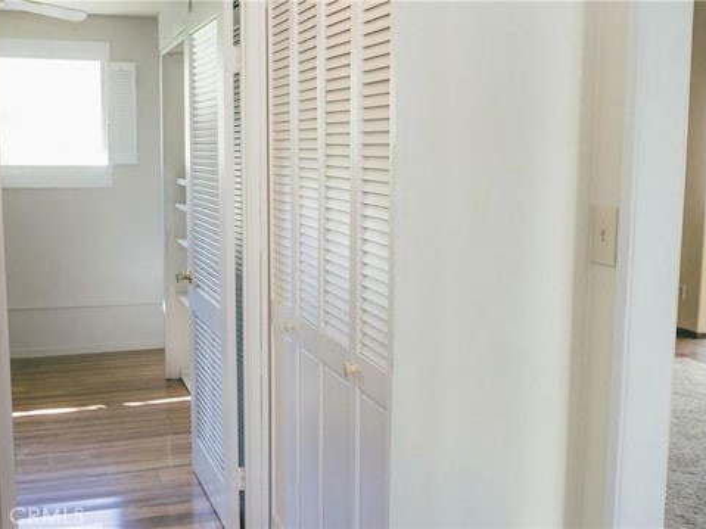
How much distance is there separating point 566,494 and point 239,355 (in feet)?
4.40

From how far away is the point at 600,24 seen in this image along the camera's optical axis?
1.79 metres

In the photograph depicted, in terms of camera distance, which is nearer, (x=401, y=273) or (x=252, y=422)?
(x=401, y=273)

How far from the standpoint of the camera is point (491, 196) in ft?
6.07

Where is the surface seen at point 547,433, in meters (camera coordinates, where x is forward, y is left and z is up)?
(1.94, -0.43, -0.37)

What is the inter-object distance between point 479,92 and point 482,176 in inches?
6.8

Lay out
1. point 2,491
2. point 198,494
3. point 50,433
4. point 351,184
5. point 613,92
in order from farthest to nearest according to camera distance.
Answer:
point 50,433 > point 198,494 > point 2,491 > point 351,184 > point 613,92

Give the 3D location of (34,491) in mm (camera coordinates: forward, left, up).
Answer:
(3648, 1358, -968)

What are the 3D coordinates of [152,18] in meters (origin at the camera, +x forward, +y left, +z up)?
(6.03, 1.41, 1.73)

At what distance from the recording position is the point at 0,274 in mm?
2435

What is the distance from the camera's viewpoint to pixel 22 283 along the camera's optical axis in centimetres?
599

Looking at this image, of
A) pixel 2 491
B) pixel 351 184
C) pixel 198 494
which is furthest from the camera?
pixel 198 494

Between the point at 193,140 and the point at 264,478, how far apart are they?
1390mm

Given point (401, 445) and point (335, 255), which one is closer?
point (401, 445)

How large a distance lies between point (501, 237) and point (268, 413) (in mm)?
1309

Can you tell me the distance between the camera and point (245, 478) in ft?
9.74

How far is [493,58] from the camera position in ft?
5.94

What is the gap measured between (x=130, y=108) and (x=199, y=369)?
10.1 feet

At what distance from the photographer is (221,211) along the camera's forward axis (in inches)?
115

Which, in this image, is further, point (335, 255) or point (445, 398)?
point (335, 255)

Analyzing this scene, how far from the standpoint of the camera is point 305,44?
7.86 feet

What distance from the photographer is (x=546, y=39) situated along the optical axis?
5.99 feet

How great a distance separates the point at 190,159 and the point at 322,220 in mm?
1372
